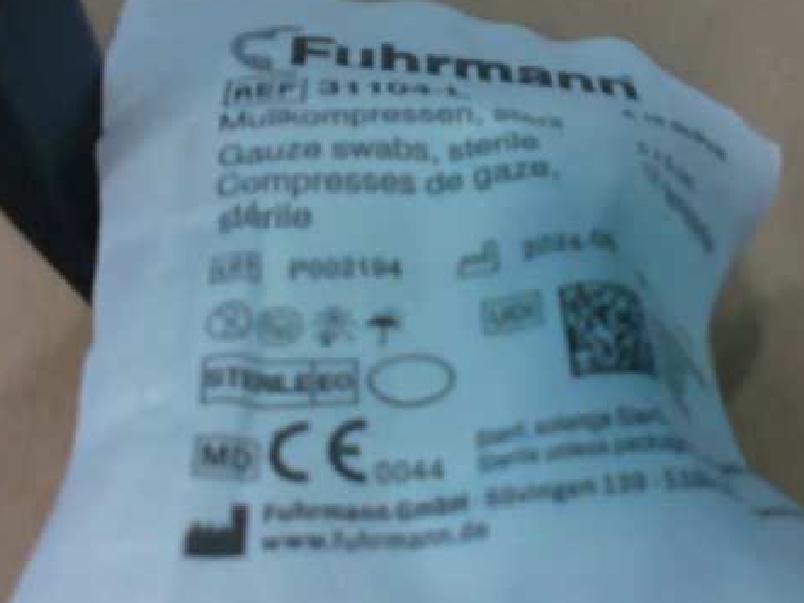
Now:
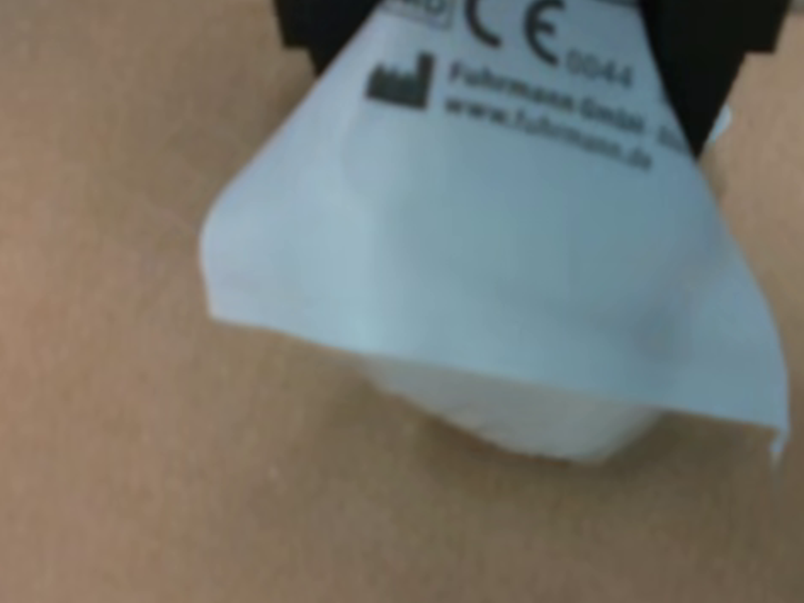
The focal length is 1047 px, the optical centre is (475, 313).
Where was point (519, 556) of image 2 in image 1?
out of view
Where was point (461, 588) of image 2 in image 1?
out of view
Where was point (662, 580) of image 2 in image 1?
out of view
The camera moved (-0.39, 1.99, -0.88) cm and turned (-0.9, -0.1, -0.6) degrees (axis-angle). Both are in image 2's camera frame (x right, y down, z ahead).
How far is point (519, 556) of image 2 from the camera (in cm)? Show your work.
In image 1: out of view, so can't triangulate
Depth: about 11.1 cm
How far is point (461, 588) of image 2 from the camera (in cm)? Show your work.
In image 1: out of view, so can't triangulate
Depth: about 10.8 cm
